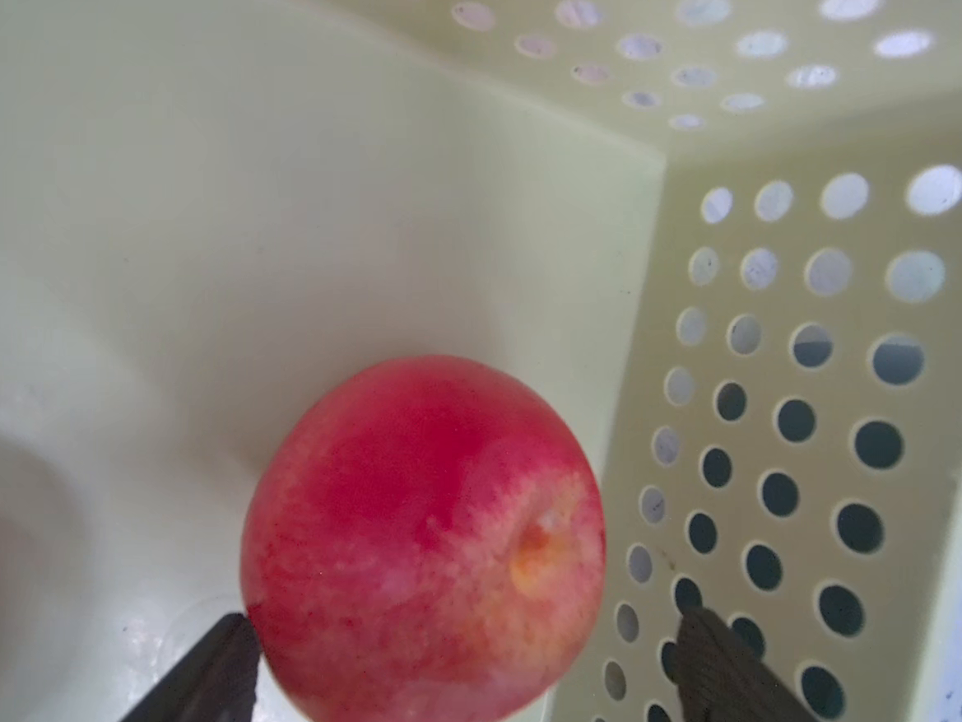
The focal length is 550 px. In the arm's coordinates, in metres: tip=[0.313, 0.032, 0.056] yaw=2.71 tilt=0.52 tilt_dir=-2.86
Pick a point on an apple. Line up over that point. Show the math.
Apple: pixel (425, 552)
Spot straight below the gripper: (475, 646)
Gap right in the picture ≈ -0.011 m
Gap up in the picture ≈ 0.022 m
Picture right, in the arm's axes = (cos(yaw), sin(yaw)) = (cos(2.71), sin(2.71)) = (-0.908, 0.418)
Picture up, in the arm's axes = (-sin(yaw), cos(yaw)) = (-0.418, -0.908)
Move = gap right * picture right + gap up * picture up = -0.011 * (-0.908, 0.418) + 0.022 * (-0.418, -0.908) = (0.001, -0.025) m
New position = tip + move = (0.313, 0.032) + (0.001, -0.025) = (0.314, 0.007) m
Distance to move = sqrt(0.001^2 + (-0.025)^2) = 0.025 m
Already lined up (within 0.02 m)? 0.025 >= 0.02, so no
